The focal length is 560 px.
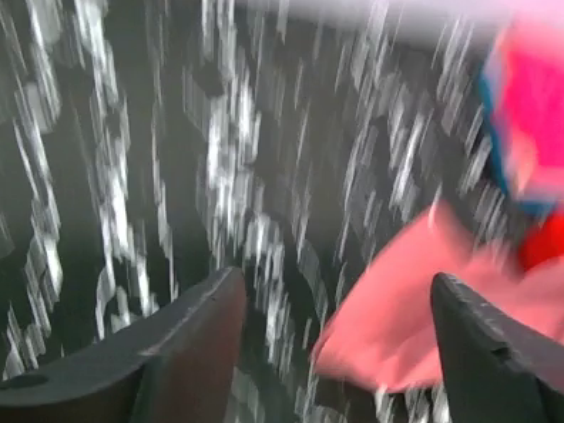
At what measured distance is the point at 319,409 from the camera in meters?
0.507

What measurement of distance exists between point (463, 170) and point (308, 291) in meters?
0.292

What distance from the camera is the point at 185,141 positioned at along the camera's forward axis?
0.560 metres

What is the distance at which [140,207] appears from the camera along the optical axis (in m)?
0.516

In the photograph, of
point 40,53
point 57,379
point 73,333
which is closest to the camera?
point 57,379

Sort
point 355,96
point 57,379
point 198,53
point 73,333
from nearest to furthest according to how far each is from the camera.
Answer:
point 57,379
point 73,333
point 198,53
point 355,96

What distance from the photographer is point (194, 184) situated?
54.6 cm

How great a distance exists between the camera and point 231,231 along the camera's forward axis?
1.776 feet

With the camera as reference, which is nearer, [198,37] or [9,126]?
[9,126]

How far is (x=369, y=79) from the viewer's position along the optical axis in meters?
0.696

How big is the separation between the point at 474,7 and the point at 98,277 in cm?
58.7

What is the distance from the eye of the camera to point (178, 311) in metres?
0.114

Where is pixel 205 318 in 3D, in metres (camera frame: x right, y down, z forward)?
(-0.015, 0.022, 0.115)

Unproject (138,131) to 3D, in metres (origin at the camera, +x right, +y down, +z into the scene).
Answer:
(-0.134, -0.075, 0.545)

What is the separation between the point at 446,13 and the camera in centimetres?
73.9

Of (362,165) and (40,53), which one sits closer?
(40,53)

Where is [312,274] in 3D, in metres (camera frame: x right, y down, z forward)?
(0.032, 0.063, 0.558)

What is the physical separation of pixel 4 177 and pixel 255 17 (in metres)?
0.331

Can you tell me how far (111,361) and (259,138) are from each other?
51.8cm

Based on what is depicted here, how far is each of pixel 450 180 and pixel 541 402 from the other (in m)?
0.648

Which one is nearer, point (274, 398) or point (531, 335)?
point (531, 335)

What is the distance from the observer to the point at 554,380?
74 mm

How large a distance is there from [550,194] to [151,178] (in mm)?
495
